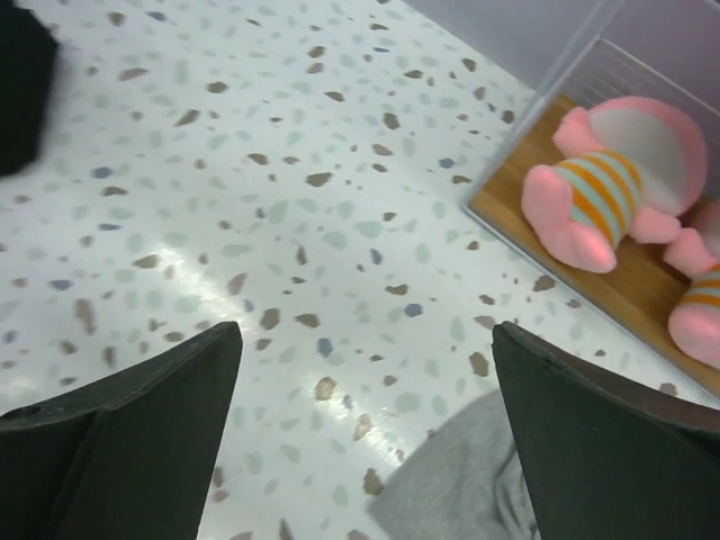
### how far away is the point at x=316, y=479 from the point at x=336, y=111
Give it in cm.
About 33.3 centimeters, straight-line.

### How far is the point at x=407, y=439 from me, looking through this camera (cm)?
I'd say 34.1 centimeters.

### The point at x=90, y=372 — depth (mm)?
323 millimeters or so.

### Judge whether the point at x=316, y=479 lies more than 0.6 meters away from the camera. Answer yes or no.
No

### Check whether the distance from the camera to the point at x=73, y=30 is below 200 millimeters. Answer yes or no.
No

